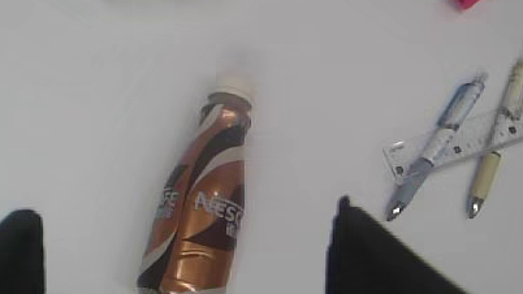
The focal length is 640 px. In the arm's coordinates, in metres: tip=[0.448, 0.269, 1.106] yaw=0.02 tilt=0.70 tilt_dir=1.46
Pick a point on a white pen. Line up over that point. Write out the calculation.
White pen: pixel (467, 94)
Spot straight below the gripper: (126, 287)
Offset right in the image ≈ 0.263 m
Offset up in the image ≈ 0.150 m
Image right, in the arm's axes = (cos(yaw), sin(yaw)) = (cos(0.02), sin(0.02)) = (1.000, 0.020)
Image up, in the arm's axes = (-sin(yaw), cos(yaw)) = (-0.020, 1.000)
Move = offset right × image right + offset up × image up = 0.263 × (1.000, 0.020) + 0.150 × (-0.020, 1.000) = (0.260, 0.155) m
Target = tip + move = (0.448, 0.269) + (0.260, 0.155) = (0.708, 0.424) m
Length of the move = √(0.260² + 0.155²) = 0.303 m
Lined up before moving (within 0.02 m)? 0.303 ≥ 0.02, so no
